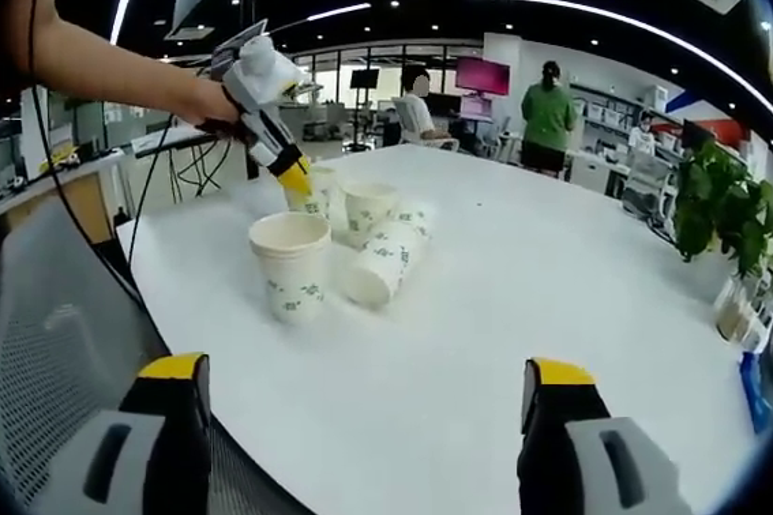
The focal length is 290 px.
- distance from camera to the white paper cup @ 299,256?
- Approx. 23.8 cm.
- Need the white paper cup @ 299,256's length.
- Approx. 11.0 cm.
